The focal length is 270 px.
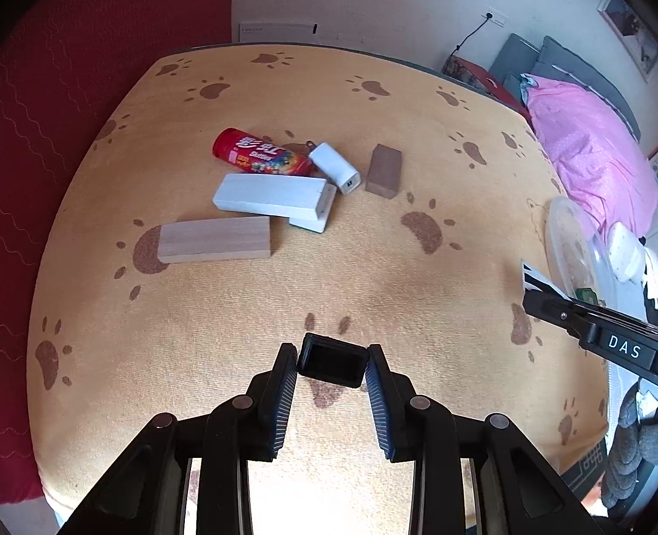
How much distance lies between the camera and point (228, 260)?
0.199 m

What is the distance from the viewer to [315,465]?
0.154 m

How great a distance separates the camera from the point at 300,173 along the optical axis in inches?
8.24

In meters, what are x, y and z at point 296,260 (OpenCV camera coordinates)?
(-0.025, -0.006, 0.208)

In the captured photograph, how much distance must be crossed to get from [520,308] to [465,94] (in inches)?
15.99

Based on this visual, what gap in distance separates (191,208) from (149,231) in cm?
4.3

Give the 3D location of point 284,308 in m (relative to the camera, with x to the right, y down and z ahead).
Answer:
(-0.033, 0.030, 0.193)

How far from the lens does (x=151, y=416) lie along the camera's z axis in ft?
0.472

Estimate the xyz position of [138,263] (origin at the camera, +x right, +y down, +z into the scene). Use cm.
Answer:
(-15.7, -0.6, 18.3)

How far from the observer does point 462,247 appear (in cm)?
24.4

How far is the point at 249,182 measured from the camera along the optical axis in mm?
202

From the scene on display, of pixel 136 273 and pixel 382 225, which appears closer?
pixel 136 273

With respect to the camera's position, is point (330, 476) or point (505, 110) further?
point (505, 110)

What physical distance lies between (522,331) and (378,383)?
228 millimetres

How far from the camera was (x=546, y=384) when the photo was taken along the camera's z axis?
0.207 meters

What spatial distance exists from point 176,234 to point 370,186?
0.170 m

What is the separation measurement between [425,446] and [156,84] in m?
0.486

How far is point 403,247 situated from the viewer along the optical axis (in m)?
0.230

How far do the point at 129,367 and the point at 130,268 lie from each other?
0.264 feet

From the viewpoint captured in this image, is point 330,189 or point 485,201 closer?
point 330,189

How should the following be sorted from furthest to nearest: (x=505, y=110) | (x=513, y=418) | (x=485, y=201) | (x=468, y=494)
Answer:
(x=505, y=110), (x=485, y=201), (x=513, y=418), (x=468, y=494)

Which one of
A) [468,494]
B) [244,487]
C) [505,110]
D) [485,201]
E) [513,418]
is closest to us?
[244,487]

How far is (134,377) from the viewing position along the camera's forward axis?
15.1cm
